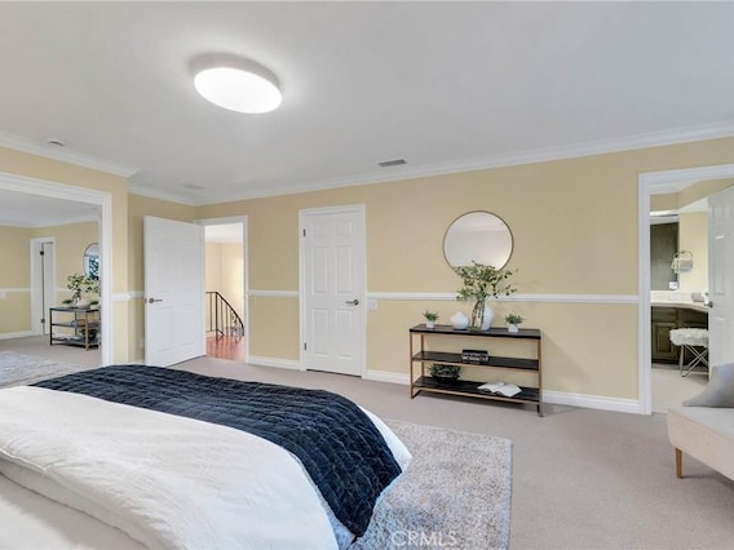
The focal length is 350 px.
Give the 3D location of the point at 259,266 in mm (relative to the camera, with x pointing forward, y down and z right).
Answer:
(5019, -119, -1512)

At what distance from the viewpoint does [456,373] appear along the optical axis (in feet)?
11.7

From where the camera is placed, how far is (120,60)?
199 cm

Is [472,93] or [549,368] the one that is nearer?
[472,93]

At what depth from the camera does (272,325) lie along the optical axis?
4926 mm

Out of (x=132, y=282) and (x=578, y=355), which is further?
(x=132, y=282)

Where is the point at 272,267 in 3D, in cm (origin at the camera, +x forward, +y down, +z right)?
(492, -10, -130)

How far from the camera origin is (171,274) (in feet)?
16.0

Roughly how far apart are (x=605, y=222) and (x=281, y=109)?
2986mm

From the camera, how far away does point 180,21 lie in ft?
5.53

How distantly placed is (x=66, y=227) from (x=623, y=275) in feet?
22.6

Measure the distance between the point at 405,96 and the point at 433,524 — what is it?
2.53 meters

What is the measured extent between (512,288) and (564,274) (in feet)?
1.61

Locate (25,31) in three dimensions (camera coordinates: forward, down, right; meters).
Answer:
(1.79, -1.20, -1.67)

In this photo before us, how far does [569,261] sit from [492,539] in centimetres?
257

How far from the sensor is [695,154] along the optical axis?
2880 mm

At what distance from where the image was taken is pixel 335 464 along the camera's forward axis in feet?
4.39

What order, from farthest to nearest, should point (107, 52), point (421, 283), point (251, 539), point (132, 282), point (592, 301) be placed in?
point (132, 282)
point (421, 283)
point (592, 301)
point (107, 52)
point (251, 539)

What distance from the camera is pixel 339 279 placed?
446 centimetres

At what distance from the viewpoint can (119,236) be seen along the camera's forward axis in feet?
12.7

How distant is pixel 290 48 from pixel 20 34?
131 cm

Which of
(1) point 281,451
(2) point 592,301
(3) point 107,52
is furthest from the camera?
(2) point 592,301
